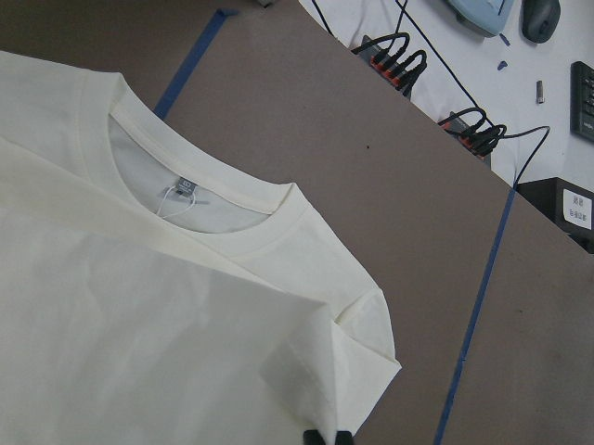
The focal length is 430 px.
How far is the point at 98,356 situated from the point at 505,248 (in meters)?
0.465

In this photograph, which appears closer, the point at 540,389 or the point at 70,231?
the point at 70,231

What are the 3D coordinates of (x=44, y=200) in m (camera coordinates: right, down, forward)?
(-0.174, -0.017, 0.296)

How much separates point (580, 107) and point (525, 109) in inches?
5.85

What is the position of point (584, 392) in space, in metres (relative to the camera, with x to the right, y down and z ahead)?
(0.393, 0.230, 0.588)

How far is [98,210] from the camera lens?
1.027 ft

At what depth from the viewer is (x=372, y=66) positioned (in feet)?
1.803

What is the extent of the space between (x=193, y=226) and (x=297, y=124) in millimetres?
138

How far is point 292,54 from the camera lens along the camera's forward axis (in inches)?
15.99

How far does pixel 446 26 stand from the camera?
660 millimetres

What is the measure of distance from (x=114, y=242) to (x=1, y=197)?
8.0cm

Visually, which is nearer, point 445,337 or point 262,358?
point 262,358

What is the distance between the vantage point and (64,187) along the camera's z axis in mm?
304

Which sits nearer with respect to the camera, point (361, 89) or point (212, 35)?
point (212, 35)

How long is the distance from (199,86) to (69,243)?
6.44 inches

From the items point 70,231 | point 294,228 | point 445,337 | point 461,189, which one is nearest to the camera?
point 70,231

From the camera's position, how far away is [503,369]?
51.0cm

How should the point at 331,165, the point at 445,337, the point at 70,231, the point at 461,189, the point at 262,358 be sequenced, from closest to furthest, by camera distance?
the point at 262,358 → the point at 70,231 → the point at 331,165 → the point at 445,337 → the point at 461,189

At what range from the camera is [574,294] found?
595 millimetres

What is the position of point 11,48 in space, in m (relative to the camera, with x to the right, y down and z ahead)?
(-0.197, -0.122, 0.296)

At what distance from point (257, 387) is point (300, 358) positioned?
0.060 meters

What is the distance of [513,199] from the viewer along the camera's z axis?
1.793 feet

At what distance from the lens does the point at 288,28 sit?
406mm
